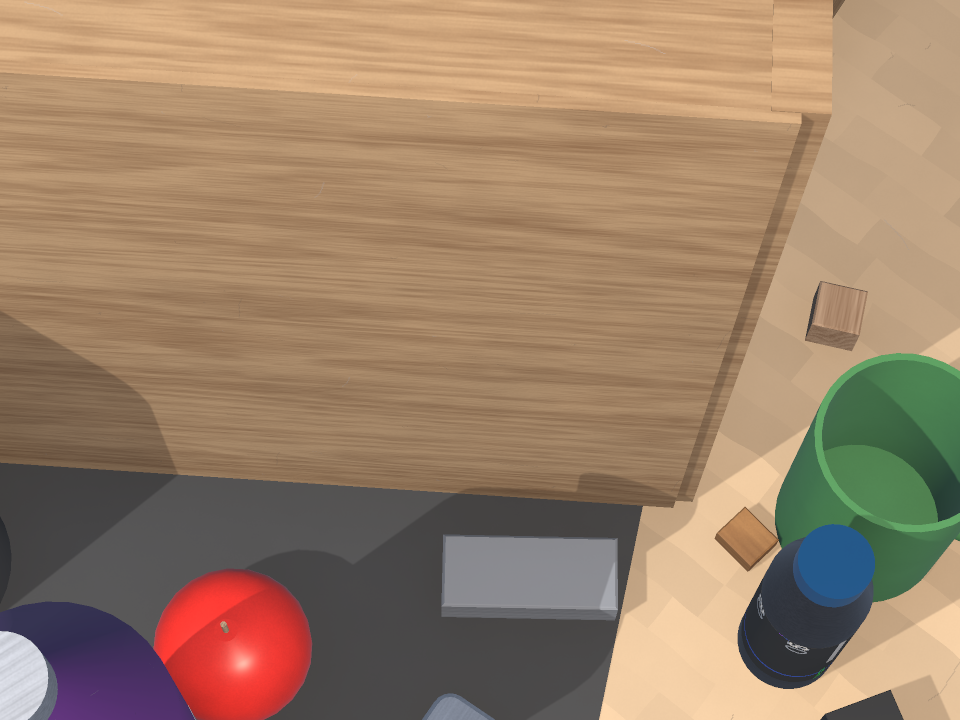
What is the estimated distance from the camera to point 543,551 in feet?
3.072

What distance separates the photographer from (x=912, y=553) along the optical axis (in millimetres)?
877

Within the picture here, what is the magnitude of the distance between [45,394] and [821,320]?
0.353 m

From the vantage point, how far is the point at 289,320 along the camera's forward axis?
2.562 feet

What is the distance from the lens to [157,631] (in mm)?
899

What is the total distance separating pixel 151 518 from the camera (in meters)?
0.962

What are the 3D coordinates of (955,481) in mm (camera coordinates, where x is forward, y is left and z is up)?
(927, -208, -53)

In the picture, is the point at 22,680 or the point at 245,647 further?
the point at 245,647

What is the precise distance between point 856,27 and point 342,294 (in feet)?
1.344

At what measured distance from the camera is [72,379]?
85.8cm

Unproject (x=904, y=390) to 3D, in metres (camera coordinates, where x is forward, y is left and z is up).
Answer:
(0.904, -0.181, -0.013)

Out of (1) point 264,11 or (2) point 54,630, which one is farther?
(2) point 54,630

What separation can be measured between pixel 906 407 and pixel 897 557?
74 mm

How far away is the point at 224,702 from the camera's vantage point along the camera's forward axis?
2.895 ft

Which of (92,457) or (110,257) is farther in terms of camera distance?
(92,457)

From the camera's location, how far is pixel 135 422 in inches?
35.57

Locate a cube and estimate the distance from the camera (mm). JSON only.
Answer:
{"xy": [836, 316], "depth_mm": 977}

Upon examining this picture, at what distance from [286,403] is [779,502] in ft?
0.771
